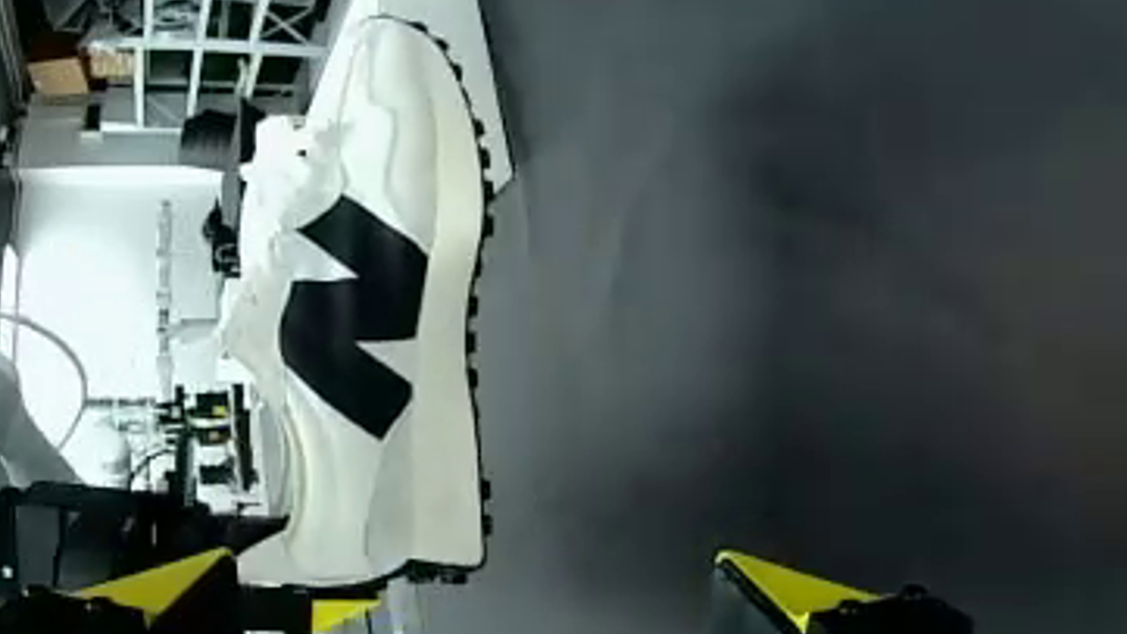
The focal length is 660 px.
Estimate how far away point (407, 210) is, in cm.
29.0
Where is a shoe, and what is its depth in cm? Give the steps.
Pixel: (363, 198)
Edges: (229, 302), (466, 302)
Apparent size = 466 - 229 = 237 px
Physical size: about 11.1 cm
Depth = focal length * physical size / apparent size = 660 * 11.1 / 237 = 30.9 cm
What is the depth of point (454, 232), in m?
0.294
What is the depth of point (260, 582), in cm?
27.9
